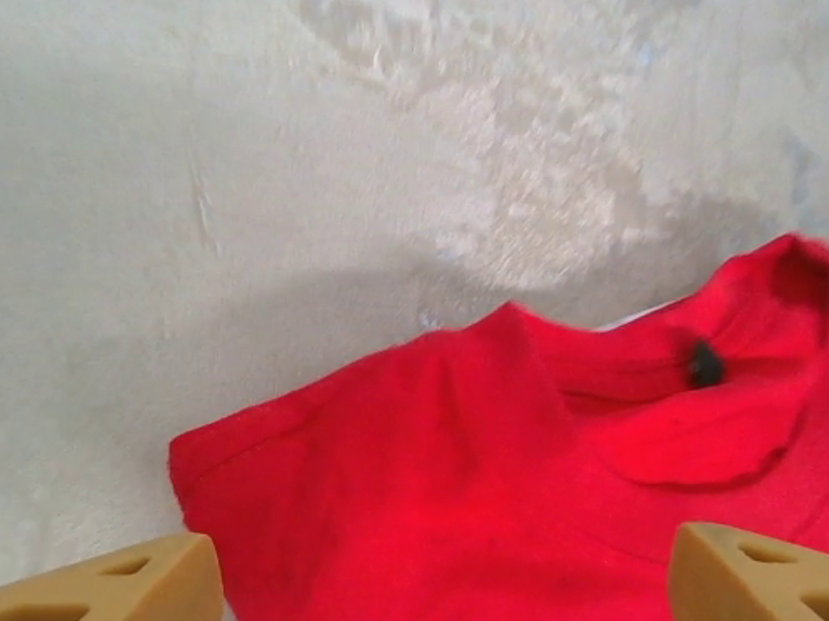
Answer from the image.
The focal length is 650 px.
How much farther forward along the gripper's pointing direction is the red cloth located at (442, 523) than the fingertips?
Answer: That'd be 0.045m.
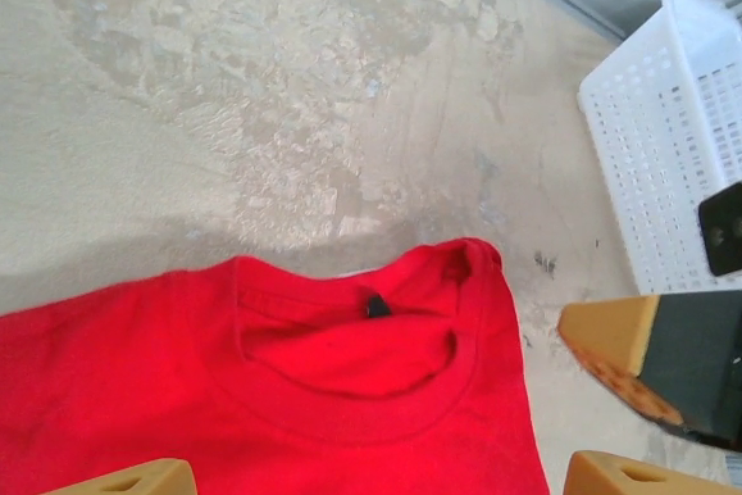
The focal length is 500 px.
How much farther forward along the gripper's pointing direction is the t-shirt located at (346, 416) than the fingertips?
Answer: That'd be 0.102m.
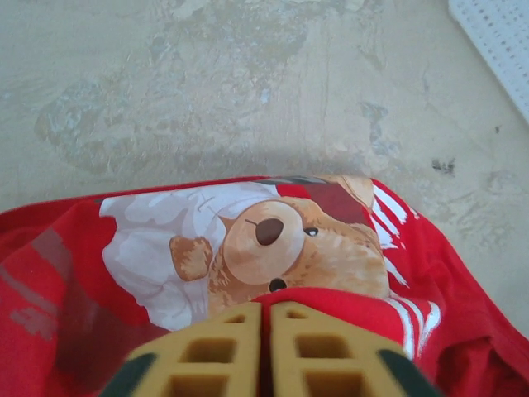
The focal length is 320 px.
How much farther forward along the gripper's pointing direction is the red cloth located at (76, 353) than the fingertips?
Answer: That'd be 0.046m.
